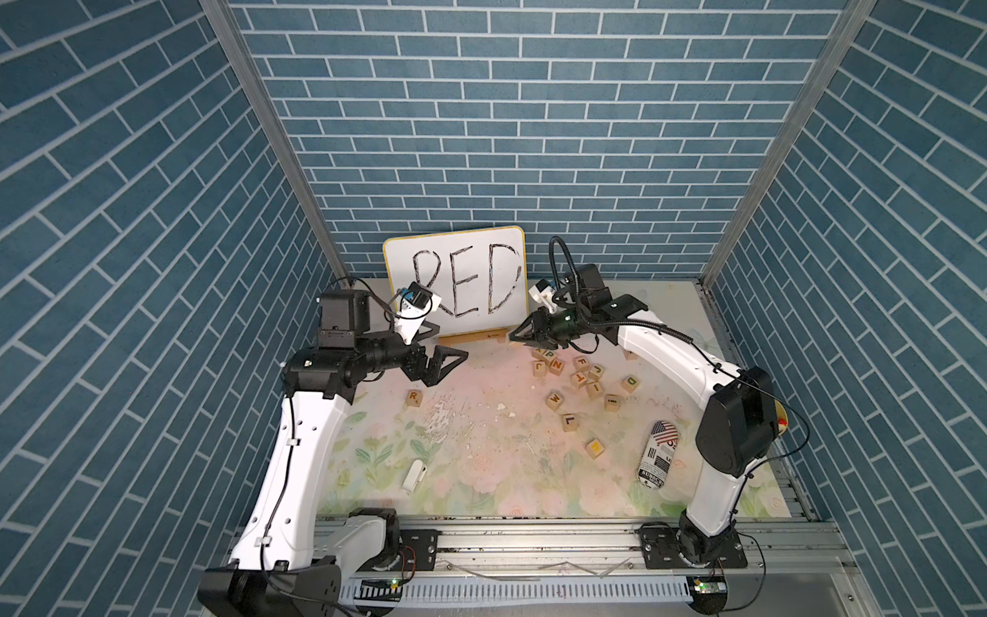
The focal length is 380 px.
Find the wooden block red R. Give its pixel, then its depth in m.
(413, 397), 0.938 m
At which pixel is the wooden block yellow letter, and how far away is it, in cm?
(594, 448), 85.7 cm
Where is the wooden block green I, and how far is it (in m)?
(612, 401), 0.938 m
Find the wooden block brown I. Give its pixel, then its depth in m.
(594, 389), 0.960 m
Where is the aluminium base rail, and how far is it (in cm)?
(592, 559), 74.8 cm
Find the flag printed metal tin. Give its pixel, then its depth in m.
(660, 448), 0.858 m
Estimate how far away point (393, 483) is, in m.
0.839
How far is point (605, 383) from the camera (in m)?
0.994
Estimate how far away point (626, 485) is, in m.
0.834
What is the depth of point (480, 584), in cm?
71.8
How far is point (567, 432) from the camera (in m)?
0.909
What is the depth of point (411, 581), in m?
0.721
